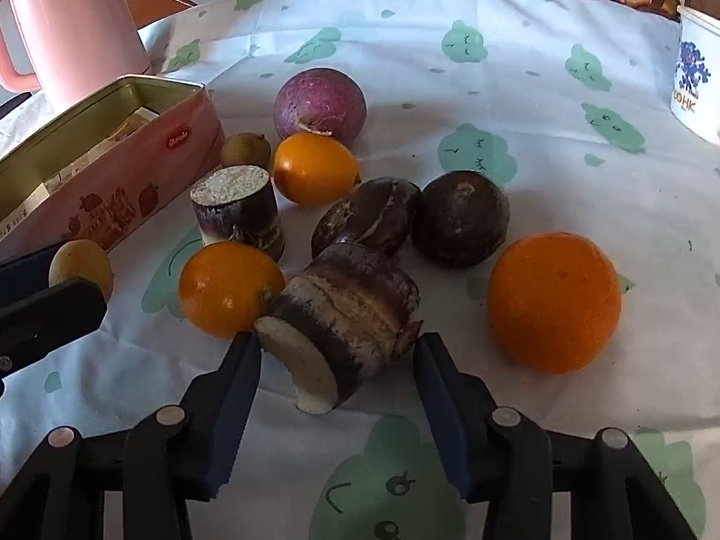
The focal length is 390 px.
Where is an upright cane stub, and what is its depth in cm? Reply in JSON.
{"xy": [240, 209], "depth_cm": 14.6}
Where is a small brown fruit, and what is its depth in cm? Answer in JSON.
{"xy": [246, 150], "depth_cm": 20.1}
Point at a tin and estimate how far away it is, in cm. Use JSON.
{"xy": [130, 187], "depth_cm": 18.8}
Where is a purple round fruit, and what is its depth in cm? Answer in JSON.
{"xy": [319, 106], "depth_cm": 18.7}
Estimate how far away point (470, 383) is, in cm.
8.6
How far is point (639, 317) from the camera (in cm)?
11.7
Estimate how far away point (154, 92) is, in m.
0.272
